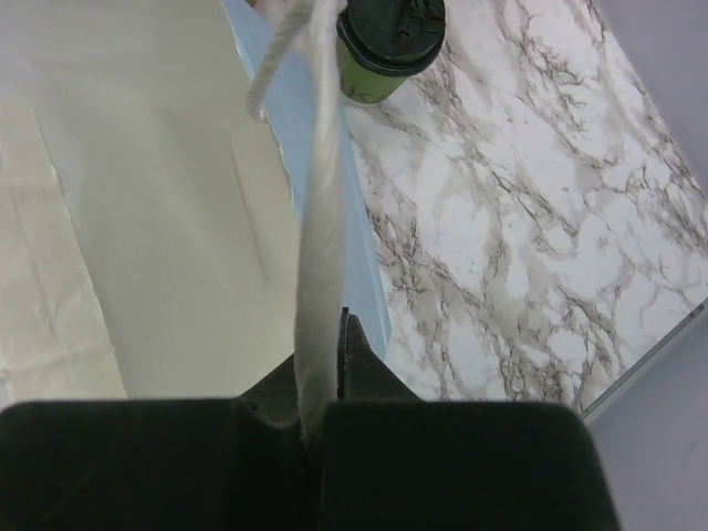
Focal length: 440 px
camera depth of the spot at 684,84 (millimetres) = 495
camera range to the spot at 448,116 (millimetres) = 471
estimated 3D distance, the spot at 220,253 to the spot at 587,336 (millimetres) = 432
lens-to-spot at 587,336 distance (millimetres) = 502
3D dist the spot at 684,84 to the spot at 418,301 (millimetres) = 400
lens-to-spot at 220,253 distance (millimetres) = 272
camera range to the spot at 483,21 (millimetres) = 483
